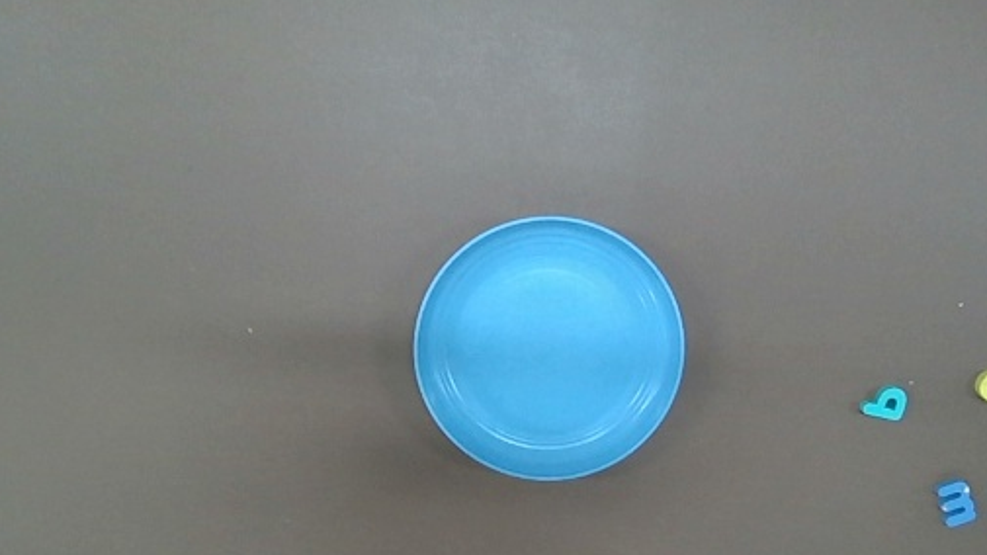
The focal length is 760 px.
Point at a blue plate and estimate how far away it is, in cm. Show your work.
Position in the image: (550, 323)
Edge pixels: (415, 348), (683, 348)
Span in the image = 683 − 415 = 268 px
Physical span ≈ 19.5 cm
Distance = focal length × physical span ÷ span in the image = 760 × 19.5 ÷ 268 = 55.3 cm
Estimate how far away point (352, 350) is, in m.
0.574
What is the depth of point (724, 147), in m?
0.545
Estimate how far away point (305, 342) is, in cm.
57.2
